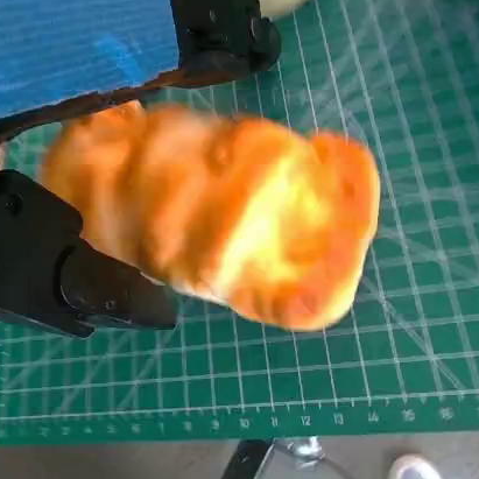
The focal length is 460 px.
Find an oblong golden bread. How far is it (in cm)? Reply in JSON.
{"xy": [225, 220], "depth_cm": 12.2}
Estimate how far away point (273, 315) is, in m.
0.12
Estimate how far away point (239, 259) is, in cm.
12.1
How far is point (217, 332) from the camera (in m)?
0.15
